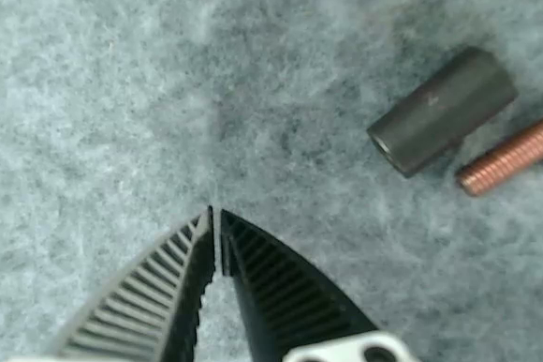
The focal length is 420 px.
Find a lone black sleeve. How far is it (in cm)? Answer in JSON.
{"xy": [441, 110], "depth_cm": 10.6}
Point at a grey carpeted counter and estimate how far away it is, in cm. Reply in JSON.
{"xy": [100, 60], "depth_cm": 12.0}
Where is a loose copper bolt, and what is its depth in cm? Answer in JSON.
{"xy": [511, 164], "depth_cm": 11.4}
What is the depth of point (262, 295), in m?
0.092
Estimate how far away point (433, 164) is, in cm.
12.5
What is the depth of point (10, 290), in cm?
14.0
